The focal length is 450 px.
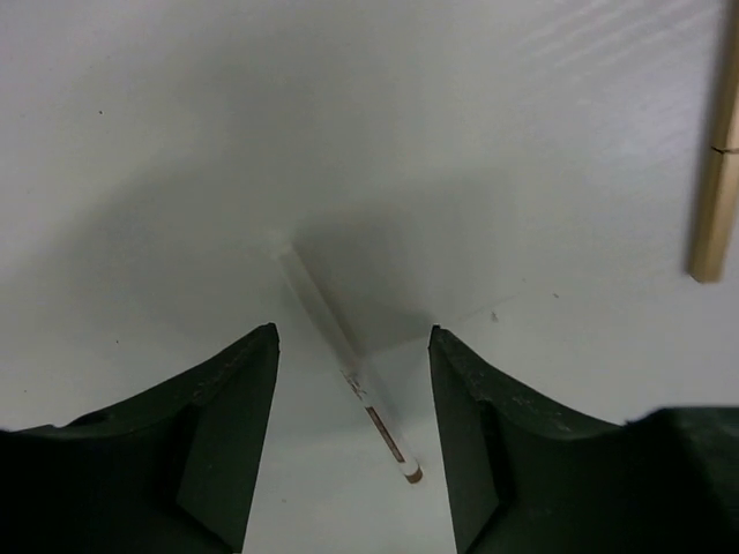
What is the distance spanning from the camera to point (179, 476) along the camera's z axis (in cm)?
7.6

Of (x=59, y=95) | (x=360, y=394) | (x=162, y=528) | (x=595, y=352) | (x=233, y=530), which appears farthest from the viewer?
(x=360, y=394)

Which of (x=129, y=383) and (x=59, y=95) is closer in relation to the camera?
(x=59, y=95)

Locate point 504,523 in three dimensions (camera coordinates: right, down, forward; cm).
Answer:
(2.0, 3.8, 6.9)

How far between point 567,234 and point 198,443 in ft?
0.367

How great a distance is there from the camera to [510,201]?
13.0 centimetres

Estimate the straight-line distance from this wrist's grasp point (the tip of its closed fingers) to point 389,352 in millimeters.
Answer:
22

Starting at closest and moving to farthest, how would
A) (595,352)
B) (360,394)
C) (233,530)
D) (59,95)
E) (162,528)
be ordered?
1. (162,528)
2. (233,530)
3. (59,95)
4. (595,352)
5. (360,394)

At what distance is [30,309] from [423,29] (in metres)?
0.173

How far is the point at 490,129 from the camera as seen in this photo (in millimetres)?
120

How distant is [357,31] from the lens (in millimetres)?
110

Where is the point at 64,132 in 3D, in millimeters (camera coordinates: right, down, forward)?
(-91, -43, 131)

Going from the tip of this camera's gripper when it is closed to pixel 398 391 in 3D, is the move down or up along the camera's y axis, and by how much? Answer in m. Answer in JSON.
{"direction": "down", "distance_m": 0.026}

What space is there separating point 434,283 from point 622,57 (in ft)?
0.258

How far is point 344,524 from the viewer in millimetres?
233

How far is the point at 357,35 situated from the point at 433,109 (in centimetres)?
2.6

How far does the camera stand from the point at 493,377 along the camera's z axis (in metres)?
0.097

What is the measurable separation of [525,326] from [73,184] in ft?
0.503

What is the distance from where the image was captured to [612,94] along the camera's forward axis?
112mm

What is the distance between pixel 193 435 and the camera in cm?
8.1

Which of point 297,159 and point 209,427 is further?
point 297,159

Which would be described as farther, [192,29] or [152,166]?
[152,166]

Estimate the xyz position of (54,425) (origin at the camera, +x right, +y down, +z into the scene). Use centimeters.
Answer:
(-15.0, 7.0, 21.1)

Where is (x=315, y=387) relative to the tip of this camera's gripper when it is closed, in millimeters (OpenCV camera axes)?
(-16, 25, 30)

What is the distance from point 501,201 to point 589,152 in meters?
0.026

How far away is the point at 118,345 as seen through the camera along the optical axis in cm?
17.7

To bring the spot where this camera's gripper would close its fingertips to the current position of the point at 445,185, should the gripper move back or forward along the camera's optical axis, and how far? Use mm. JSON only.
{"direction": "back", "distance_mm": 20}
